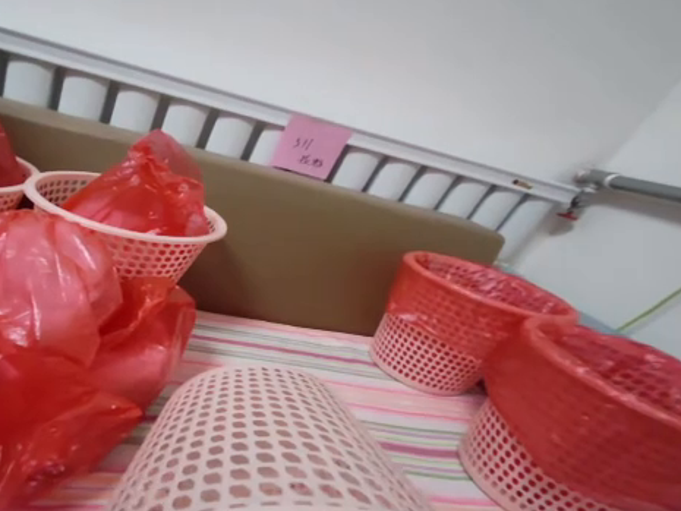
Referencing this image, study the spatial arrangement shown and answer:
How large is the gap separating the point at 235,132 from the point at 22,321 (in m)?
0.767

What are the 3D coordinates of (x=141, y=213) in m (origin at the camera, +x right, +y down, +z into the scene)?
(-0.266, -0.075, 0.573)

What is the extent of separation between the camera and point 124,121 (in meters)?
0.876

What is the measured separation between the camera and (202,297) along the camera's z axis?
90.7 centimetres

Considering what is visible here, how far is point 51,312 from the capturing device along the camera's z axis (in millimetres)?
333

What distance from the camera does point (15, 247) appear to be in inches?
14.07

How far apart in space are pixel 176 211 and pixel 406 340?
527 mm

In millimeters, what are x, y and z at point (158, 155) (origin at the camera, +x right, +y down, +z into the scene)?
(-240, -176, 572)

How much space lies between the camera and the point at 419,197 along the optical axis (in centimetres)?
119.3

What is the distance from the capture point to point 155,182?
1.696 ft

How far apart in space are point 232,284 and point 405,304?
13.14 inches

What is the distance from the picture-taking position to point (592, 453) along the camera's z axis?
0.571 m

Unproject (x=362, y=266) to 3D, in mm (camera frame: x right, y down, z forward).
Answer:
(37, 32, 974)

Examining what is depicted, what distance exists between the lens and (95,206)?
55.4 cm

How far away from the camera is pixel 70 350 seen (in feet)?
1.117

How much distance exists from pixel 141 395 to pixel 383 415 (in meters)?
0.415
